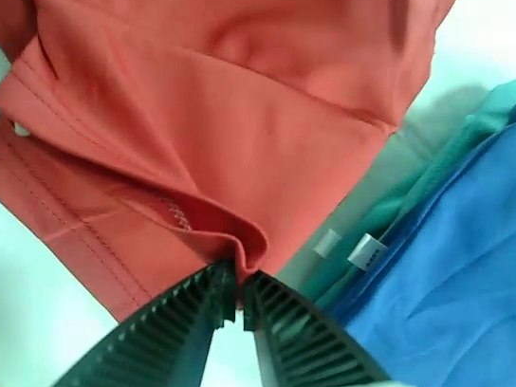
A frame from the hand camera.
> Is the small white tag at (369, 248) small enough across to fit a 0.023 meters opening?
yes
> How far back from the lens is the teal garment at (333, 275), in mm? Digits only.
186
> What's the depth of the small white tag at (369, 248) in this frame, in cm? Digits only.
17.2
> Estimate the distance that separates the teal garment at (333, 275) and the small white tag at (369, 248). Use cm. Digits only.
2.2
